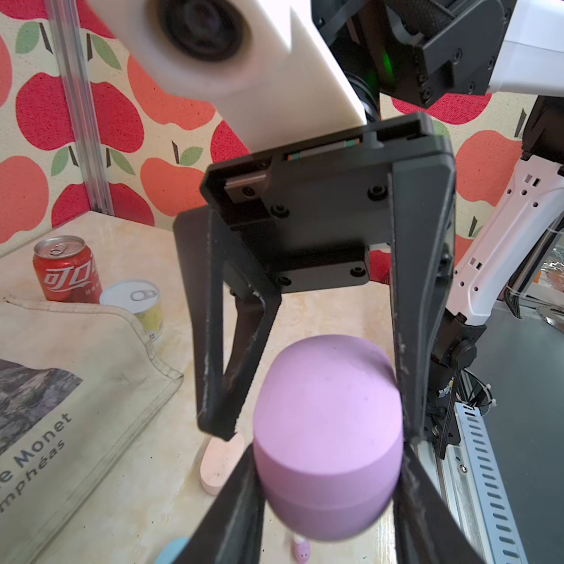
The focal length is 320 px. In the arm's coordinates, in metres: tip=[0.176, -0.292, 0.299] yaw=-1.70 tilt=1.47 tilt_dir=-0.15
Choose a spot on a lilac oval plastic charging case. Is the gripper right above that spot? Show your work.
Lilac oval plastic charging case: at (328, 408)
Where the gripper would land: (327, 454)
Gap right in the picture: about -0.003 m
Gap up in the picture: about 0.002 m
Picture right, in the arm's axes = (cos(yaw), sin(yaw)) = (cos(-1.70), sin(-1.70)) = (-0.129, -0.992)
Picture up, in the arm's axes = (-sin(yaw), cos(yaw)) = (0.992, -0.129)
Move = gap right * picture right + gap up * picture up = -0.003 * (-0.129, -0.992) + 0.002 * (0.992, -0.129) = (0.002, 0.003) m
Goal = tip + move = (0.176, -0.292) + (0.002, 0.003) = (0.178, -0.289) m
Length of the move = sqrt(0.002^2 + 0.003^2) = 0.004 m
Lined up (within 0.02 m)? 0.004 < 0.02, so yes
